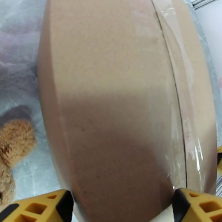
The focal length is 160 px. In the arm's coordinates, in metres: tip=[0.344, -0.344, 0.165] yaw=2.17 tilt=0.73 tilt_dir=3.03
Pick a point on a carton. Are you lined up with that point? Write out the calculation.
Carton: pixel (120, 106)
Where the gripper would land if lowered straight down: (128, 197)
Offset right in the image ≈ -0.014 m
Offset up in the image ≈ 0.053 m
Image right, in the arm's axes = (cos(yaw), sin(yaw)) = (cos(2.17), sin(2.17)) = (-0.564, 0.826)
Image up, in the arm's axes = (-sin(yaw), cos(yaw)) = (-0.826, -0.564)
Move = offset right * image right + offset up * image up = -0.014 * (-0.564, 0.826) + 0.053 * (-0.826, -0.564) = (-0.036, -0.041) m
New position = tip + move = (0.344, -0.344) + (-0.036, -0.041) = (0.308, -0.385) m
Distance to move = sqrt((-0.036)^2 + (-0.041)^2) = 0.055 m
Lined up (within 0.02 m)? 0.055 >= 0.02, so no
